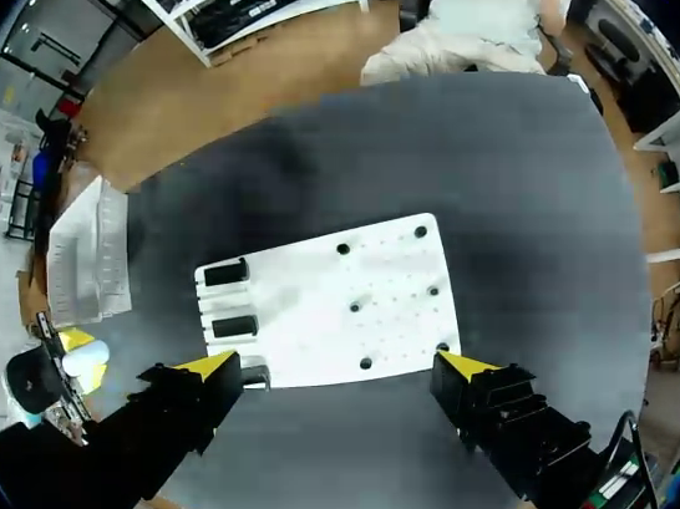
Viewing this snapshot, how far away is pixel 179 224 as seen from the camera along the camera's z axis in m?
0.333

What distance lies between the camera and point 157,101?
1454mm

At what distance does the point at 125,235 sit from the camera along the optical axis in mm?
358

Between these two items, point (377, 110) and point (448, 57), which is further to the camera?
point (448, 57)

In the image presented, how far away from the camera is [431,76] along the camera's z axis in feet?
0.940

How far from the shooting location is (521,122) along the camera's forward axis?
0.844 feet

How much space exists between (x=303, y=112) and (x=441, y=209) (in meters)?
0.217

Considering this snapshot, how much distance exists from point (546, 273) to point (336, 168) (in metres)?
0.275

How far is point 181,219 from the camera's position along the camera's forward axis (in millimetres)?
334

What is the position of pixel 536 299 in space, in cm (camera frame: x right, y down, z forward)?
(22.2, 4.9, 23.5)

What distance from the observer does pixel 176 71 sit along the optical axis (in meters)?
1.464

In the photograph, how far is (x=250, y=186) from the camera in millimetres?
314

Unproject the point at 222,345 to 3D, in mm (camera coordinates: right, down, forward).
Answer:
(-147, 112, 292)

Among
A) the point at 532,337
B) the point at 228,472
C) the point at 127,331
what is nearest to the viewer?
the point at 532,337

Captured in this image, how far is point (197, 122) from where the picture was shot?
4.310 feet

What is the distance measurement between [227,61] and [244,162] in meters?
1.727

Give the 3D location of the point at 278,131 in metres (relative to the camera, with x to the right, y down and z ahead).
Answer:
(-0.082, -0.164, 0.317)

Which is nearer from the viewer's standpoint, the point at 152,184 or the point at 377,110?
the point at 377,110

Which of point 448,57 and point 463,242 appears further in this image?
point 448,57

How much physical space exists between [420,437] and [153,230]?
476mm

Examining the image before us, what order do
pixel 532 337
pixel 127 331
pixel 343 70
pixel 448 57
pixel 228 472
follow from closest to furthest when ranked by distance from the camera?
pixel 532 337, pixel 228 472, pixel 127 331, pixel 448 57, pixel 343 70

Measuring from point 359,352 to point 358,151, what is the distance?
0.740 ft

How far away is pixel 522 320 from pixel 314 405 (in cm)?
25.6
